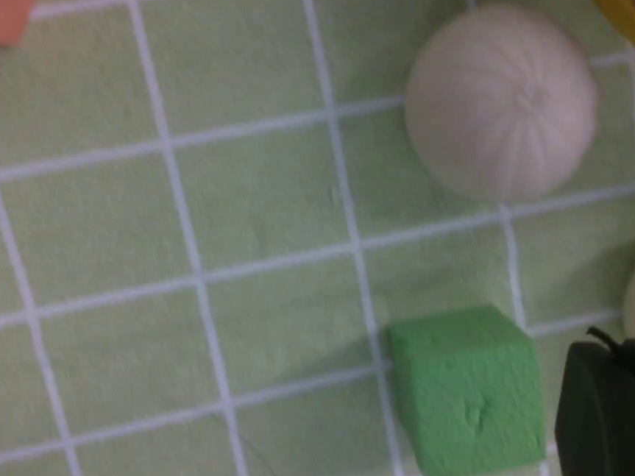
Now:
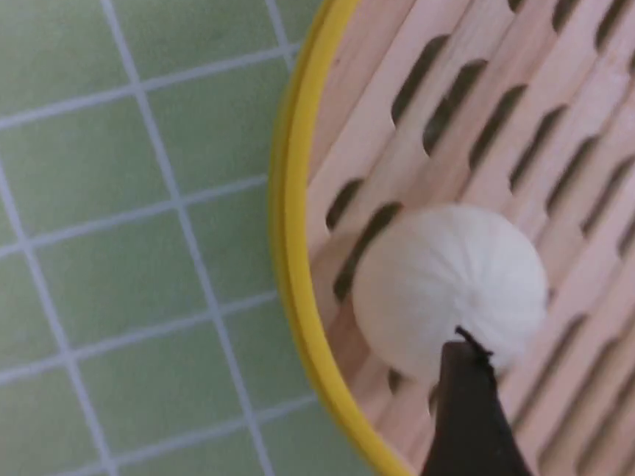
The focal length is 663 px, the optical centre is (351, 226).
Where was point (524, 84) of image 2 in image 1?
out of view
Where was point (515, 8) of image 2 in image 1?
out of view
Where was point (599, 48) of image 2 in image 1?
out of view
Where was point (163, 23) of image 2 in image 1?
out of view
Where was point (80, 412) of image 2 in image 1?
out of view
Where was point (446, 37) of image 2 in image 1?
out of view
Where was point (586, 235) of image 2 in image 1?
out of view
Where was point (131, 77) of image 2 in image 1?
out of view
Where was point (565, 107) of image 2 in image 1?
out of view
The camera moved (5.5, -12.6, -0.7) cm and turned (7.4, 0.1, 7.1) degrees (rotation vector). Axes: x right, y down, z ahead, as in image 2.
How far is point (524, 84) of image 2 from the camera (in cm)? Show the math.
Same point in image 1: out of view, so can't triangulate
Estimated depth: about 18.6 cm
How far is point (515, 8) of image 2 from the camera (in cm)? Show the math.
Same point in image 1: out of view, so can't triangulate
Estimated depth: about 18.8 cm
